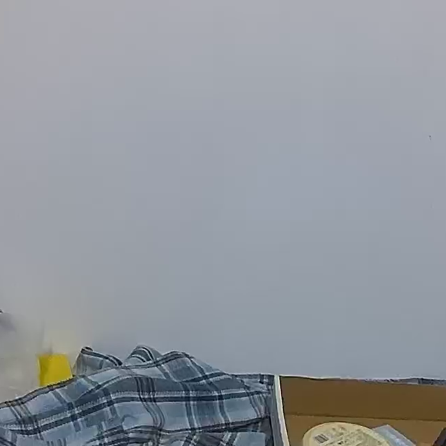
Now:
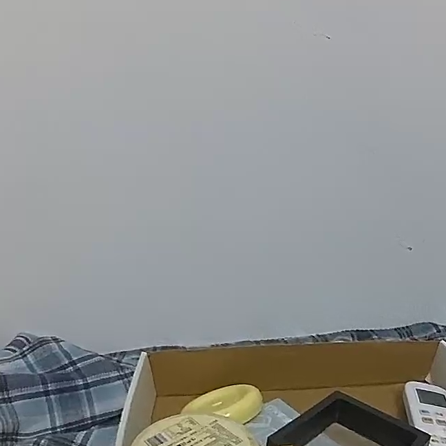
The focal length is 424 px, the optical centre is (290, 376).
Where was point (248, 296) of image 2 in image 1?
[343, 341]
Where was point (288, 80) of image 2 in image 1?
[397, 169]
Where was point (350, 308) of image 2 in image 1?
[419, 359]
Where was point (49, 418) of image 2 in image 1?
[188, 420]
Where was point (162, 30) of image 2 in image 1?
[305, 108]
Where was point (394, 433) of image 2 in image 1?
out of view
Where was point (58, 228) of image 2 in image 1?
[195, 260]
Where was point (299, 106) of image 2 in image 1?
[402, 191]
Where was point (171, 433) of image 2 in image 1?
[330, 434]
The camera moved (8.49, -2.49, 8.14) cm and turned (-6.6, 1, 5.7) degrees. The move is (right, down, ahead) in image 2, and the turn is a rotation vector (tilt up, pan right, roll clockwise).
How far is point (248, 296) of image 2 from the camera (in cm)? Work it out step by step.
Same point in image 1: (343, 341)
Lens distortion: small
Without the rotation = (343, 341) rotated by (6.6, -1, -5.7) degrees = (330, 286)
Disparity in x = 330 - 248 = 82 px
Pixels from centre = 330 - 290 = 40 px
Depth = (focal length * move right - pixels from centre * move ahead) / disparity = (424 * 8.49 - 40 * 8.14) / 82 = (3599.76 - 325.6) / 82 = 3274.16 / 82 = 39.9 cm
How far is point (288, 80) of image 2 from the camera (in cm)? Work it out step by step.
Same point in image 1: (397, 169)
Lens distortion: too large to triangulate
Depth by eye: about 29.7 cm
